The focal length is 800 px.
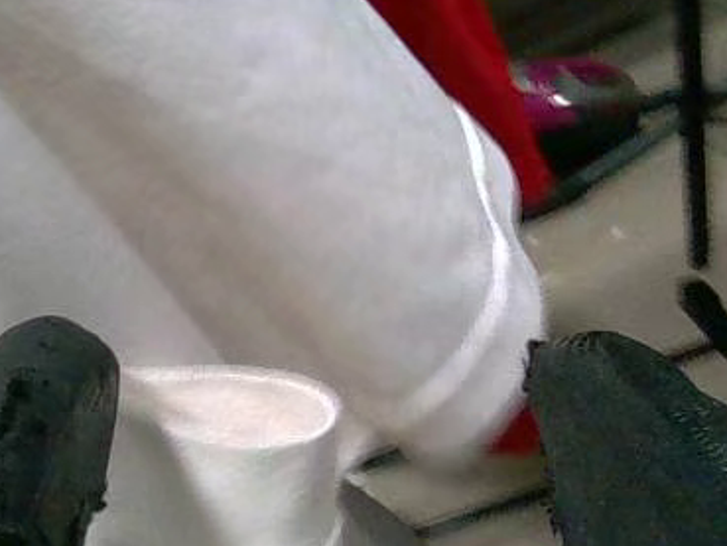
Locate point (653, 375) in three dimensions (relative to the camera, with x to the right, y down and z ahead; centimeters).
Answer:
(2.9, 1.0, 8.2)

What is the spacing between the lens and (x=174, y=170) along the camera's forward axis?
0.135 meters

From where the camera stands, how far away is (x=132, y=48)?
0.124 meters

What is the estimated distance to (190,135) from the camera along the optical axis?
0.133 meters

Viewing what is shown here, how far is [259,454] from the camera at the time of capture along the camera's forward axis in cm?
14.2

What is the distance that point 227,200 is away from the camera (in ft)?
0.460

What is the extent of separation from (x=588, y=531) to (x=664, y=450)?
0.057 ft

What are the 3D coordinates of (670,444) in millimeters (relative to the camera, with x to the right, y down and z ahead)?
(27, 15, 73)

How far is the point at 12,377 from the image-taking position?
75mm

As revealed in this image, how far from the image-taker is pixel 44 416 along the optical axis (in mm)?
72

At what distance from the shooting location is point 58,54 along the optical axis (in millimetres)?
120

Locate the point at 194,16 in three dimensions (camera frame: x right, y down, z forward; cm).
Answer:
(-2.8, -4.2, 13.0)

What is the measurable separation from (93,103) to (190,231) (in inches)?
1.12

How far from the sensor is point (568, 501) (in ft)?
0.302
